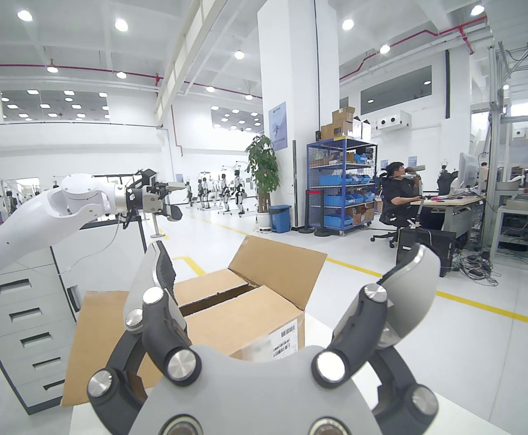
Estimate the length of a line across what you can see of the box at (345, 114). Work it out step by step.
Physical span ≈ 28.9 cm
Edge pixels: (332, 115), (353, 114)
Apparent span = √((353 - 332)² + (115 - 114)²) = 21 px
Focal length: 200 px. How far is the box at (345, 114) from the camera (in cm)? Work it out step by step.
Depth = focal length · physical span / apparent span = 200 · 28.9 / 21 = 275.2 cm
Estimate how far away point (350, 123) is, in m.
2.68
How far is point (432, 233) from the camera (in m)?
2.00
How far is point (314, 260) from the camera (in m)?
0.42
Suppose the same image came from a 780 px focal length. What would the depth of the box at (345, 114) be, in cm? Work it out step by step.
Depth = focal length · physical span / apparent span = 780 · 28.9 / 21 = 1073.4 cm
